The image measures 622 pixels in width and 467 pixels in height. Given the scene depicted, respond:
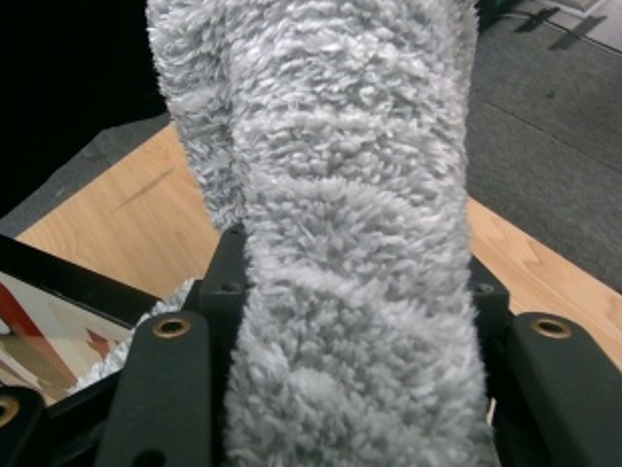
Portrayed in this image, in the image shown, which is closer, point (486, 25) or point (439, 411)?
point (439, 411)

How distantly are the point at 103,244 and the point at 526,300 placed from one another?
0.458 metres

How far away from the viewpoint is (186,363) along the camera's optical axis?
64 millimetres

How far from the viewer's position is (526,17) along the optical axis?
59.78 inches

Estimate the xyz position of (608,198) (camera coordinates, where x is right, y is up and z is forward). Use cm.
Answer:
(75.7, 9.0, 112.6)

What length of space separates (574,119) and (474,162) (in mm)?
316

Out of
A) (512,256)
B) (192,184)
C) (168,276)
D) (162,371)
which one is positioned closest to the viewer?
(162,371)

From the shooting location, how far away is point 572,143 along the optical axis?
1.225 m

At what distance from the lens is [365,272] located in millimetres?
66

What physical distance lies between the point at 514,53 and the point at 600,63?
0.248 meters

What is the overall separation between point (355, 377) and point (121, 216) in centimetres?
52.7

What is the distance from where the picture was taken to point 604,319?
37.3cm

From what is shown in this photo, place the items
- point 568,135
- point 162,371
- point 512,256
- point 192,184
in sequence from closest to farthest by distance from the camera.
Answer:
1. point 162,371
2. point 512,256
3. point 192,184
4. point 568,135

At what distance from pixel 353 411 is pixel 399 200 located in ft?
0.104

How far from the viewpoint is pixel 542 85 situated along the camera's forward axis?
1.348 metres

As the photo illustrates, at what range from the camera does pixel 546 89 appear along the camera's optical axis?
1337 millimetres

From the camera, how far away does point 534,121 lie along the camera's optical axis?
128.7 centimetres

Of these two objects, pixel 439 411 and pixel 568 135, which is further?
pixel 568 135

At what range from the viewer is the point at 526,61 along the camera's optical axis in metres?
1.407

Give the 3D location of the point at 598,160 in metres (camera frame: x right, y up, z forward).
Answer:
(0.771, 0.197, 1.187)

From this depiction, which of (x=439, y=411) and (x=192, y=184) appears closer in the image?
(x=439, y=411)

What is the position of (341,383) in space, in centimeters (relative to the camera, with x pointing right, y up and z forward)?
(0.4, -2.2, 6.4)

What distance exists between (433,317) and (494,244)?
1.290ft
